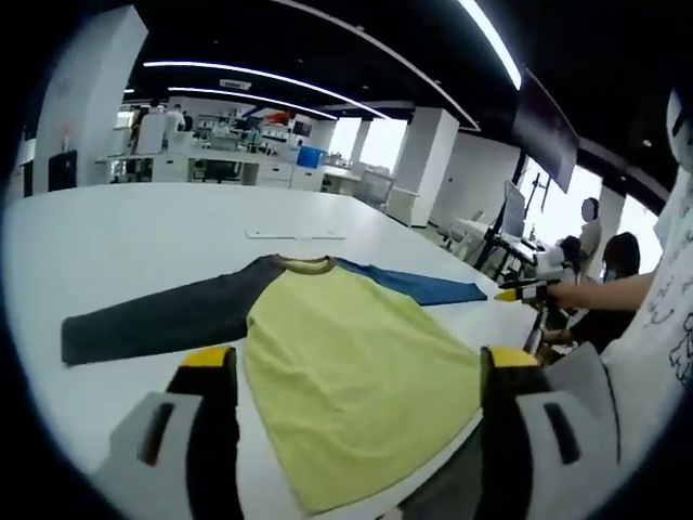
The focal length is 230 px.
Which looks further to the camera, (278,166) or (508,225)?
(278,166)

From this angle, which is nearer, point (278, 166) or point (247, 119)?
point (278, 166)

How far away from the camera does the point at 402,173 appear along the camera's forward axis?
4.59 meters

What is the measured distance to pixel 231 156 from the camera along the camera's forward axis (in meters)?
2.25

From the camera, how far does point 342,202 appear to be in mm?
1210

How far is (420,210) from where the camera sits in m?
4.61

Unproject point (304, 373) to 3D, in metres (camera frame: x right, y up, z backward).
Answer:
(-0.061, -0.141, -0.237)

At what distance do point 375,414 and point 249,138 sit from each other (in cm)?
639.7

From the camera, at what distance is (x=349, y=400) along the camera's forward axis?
221mm

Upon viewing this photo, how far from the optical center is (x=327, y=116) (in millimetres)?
5630

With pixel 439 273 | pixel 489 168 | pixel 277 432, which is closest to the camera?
pixel 277 432

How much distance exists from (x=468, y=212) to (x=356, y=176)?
2.85 m

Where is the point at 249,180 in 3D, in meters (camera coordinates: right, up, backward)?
(-1.281, 0.868, -2.416)

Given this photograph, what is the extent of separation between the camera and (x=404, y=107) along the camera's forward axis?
4.55 meters

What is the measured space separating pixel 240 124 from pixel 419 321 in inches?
258.09

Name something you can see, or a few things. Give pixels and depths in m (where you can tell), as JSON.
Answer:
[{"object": "white table", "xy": [130, 228]}, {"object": "thin pale strip", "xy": [284, 234], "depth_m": 0.598}]

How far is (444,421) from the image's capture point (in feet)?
0.69

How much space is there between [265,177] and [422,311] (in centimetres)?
234.7
